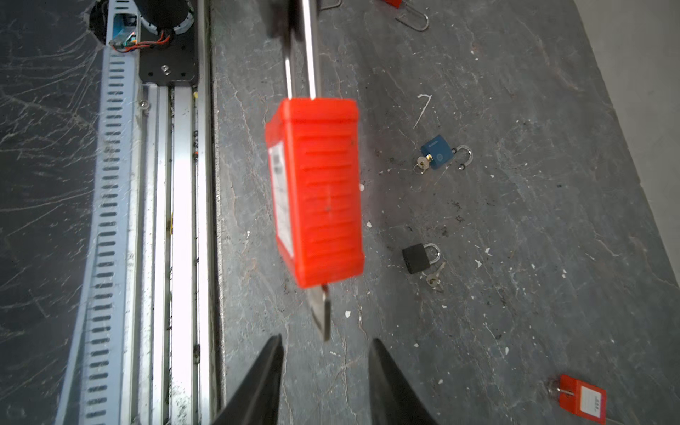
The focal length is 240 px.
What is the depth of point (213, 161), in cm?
32.3
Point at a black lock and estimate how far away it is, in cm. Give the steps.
Position in the image: (416, 260)
Endpoints: (418, 244), (426, 268)
Apparent span = sqrt((426 - 418)^2 + (268 - 244)^2) = 25 px
True span: about 3.2 cm
Depth = focal length * true span / apparent span = 240 * 3.2 / 25 = 30.7 cm
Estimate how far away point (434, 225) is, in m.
0.345
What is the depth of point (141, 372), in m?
0.259
